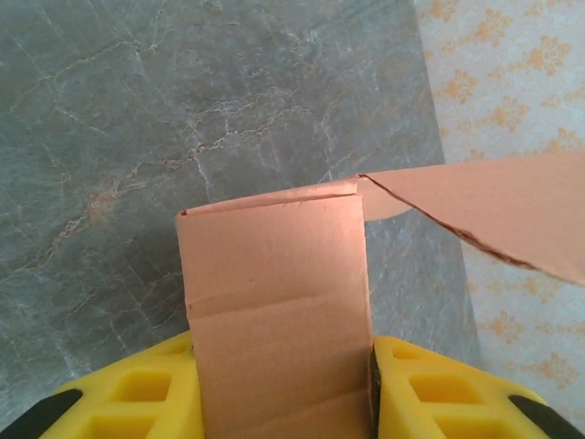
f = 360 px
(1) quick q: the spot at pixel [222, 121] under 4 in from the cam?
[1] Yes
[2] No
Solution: 2
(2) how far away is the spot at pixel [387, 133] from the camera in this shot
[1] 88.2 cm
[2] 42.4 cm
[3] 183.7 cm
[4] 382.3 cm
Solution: 2
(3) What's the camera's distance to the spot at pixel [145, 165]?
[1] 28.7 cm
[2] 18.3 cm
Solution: 2
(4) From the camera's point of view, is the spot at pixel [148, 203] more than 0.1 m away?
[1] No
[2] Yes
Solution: 2
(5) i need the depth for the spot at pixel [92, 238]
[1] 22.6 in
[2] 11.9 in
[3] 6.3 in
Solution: 3
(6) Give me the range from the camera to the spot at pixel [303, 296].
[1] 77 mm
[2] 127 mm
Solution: 1
